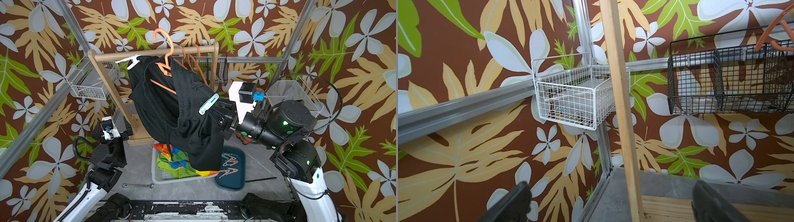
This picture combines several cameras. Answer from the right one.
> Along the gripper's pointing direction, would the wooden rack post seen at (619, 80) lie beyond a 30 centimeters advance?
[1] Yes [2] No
2
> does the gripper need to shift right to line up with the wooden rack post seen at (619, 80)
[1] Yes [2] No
1
